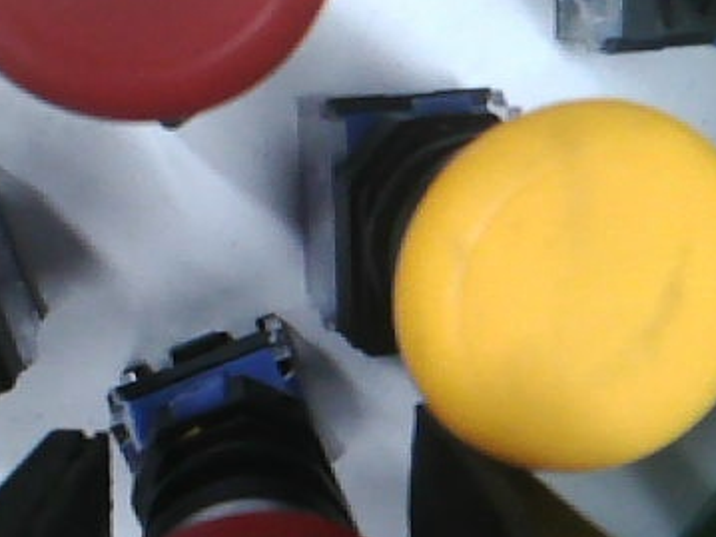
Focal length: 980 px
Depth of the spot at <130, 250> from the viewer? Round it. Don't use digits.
sixteen centimetres
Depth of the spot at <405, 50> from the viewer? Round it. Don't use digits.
seventeen centimetres
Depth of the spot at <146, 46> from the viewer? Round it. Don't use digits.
eight centimetres
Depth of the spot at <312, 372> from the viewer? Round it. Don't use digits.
eighteen centimetres
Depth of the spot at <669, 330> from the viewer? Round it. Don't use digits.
ten centimetres
